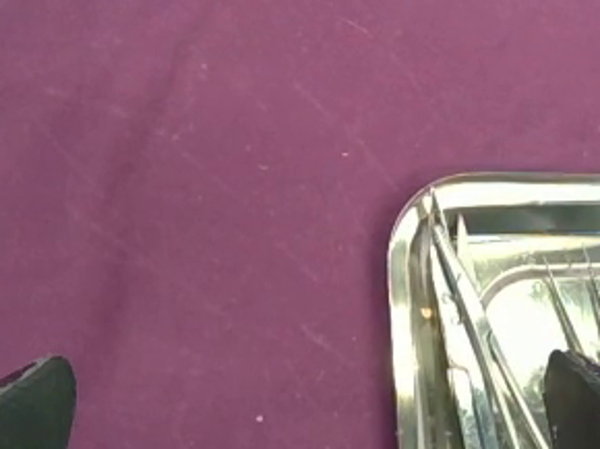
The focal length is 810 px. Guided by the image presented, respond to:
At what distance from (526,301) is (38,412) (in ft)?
0.706

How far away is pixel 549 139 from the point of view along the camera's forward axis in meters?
0.319

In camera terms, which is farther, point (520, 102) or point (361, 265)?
point (520, 102)

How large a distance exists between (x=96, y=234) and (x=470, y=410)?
0.146 meters

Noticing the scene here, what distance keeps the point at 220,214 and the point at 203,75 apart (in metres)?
0.051

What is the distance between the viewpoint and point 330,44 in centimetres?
30.6

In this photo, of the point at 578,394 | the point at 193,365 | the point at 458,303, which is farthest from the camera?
the point at 458,303

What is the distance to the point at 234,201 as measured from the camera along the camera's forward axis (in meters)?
0.288

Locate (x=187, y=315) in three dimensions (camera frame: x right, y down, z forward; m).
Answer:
(-0.038, 0.031, 0.278)

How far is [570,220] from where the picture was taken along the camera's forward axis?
31.4cm

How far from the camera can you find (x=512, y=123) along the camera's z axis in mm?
317

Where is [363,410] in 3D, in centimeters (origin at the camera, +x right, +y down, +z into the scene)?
(2.3, 6.6, 28.5)

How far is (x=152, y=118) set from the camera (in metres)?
0.287

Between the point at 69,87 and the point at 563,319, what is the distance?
0.201m

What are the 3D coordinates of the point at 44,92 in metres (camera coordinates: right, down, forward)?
(-0.087, -0.045, 0.281)

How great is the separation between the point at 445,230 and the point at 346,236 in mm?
38

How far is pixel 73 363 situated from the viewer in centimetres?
26.8

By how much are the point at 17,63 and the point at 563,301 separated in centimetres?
21.8

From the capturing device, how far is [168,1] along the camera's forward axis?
11.64 inches

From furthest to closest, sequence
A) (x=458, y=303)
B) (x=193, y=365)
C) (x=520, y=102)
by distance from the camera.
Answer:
(x=520, y=102)
(x=458, y=303)
(x=193, y=365)

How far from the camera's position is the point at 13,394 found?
125 mm

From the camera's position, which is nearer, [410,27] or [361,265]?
[361,265]

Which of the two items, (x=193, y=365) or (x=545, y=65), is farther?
(x=545, y=65)
